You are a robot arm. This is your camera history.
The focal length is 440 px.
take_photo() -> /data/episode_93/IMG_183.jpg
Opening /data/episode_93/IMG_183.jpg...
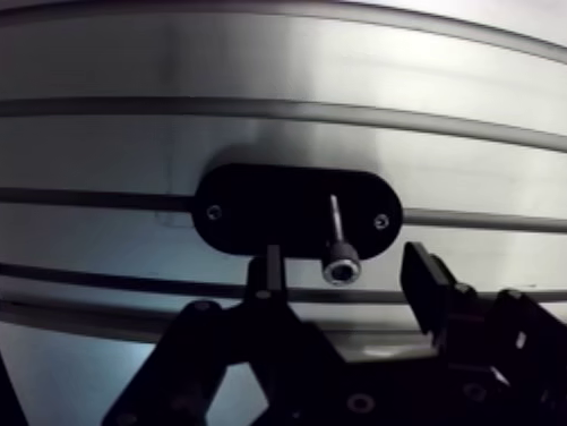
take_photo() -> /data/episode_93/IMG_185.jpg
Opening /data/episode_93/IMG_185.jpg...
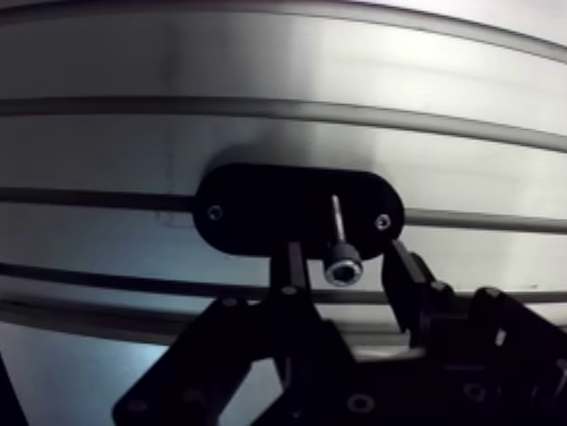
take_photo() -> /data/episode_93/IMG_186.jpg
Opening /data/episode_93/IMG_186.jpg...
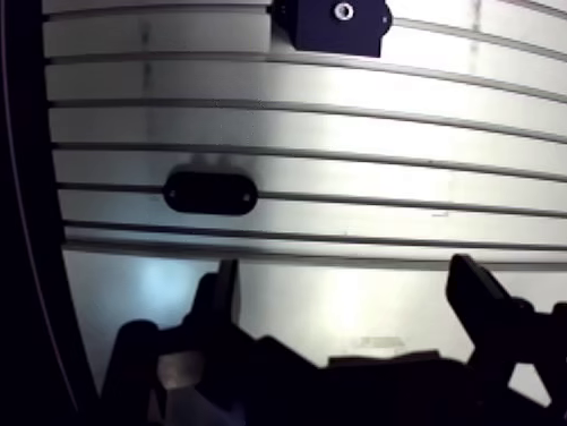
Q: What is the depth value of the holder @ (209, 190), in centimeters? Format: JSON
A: {"answer_cm": 46.5}
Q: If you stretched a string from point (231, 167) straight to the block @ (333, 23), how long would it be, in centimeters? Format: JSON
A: {"answer_cm": 19.5}
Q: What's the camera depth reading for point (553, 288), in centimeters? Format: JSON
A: {"answer_cm": 52.9}
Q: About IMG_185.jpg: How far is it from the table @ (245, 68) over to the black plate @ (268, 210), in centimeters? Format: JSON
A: {"answer_cm": 6.8}
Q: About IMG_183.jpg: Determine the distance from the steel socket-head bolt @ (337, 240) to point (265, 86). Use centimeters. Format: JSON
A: {"answer_cm": 7.8}
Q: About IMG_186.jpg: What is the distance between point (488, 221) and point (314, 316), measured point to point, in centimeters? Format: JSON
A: {"answer_cm": 25.2}
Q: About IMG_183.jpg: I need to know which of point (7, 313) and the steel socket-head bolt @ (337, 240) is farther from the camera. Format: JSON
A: {"answer": "point (7, 313)"}
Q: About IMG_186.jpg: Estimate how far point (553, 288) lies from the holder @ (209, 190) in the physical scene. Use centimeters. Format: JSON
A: {"answer_cm": 49.0}
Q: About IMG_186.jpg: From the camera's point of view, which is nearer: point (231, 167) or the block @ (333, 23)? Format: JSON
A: {"answer": "block @ (333, 23)"}
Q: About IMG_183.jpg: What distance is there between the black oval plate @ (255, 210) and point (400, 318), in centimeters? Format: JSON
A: {"answer_cm": 11.4}
